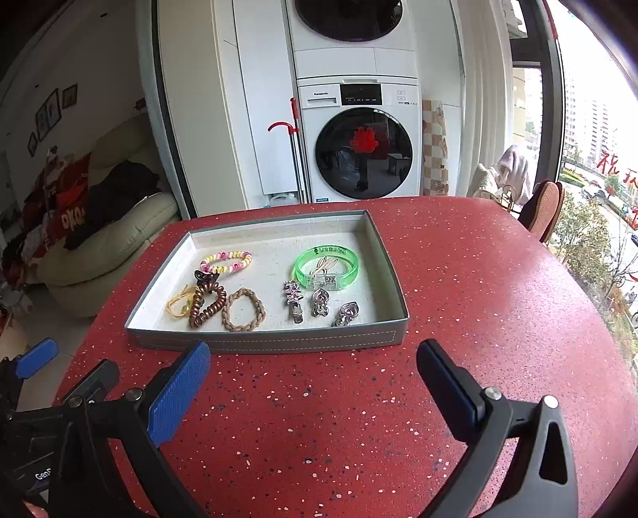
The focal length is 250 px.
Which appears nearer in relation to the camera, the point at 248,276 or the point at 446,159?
the point at 248,276

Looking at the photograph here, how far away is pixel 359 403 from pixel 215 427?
119 mm

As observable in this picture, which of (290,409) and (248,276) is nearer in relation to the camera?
(290,409)

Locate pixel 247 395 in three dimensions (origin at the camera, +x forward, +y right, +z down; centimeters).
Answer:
(18.5, -5.5, 10.4)

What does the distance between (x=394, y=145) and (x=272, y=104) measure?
0.63m

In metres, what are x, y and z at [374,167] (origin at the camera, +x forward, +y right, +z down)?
(1.140, 0.317, -0.536)

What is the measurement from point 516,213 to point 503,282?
0.67 metres

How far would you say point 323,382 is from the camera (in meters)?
0.19

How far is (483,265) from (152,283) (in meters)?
0.44

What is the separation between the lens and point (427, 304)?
0.24 metres

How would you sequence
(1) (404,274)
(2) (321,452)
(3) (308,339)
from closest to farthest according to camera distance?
(2) (321,452)
(3) (308,339)
(1) (404,274)

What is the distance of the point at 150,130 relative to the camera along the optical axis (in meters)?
1.05

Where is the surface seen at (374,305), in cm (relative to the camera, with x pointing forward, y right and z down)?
(24.5, 6.4, 3.4)

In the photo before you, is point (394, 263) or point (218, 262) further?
point (218, 262)

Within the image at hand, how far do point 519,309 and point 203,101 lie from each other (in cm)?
110.0

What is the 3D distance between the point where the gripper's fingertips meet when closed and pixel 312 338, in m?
0.07

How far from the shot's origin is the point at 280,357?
0.21 meters

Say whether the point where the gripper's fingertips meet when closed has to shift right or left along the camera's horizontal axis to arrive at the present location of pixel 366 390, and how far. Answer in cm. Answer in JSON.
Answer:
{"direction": "right", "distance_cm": 4.3}

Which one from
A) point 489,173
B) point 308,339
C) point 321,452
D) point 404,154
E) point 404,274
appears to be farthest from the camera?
point 404,154

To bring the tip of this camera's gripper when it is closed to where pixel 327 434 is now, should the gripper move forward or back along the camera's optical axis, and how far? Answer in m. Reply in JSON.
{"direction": "forward", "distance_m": 0.024}

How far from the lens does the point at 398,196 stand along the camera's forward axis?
1226mm

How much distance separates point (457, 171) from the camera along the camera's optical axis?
3.992 ft

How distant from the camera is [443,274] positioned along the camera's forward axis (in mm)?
273

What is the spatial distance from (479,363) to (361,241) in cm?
22.6

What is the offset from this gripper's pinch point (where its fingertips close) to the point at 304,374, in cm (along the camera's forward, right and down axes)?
(6.8, -0.7, 5.1)

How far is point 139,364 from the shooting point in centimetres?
21.1

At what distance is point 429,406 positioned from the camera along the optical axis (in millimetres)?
157
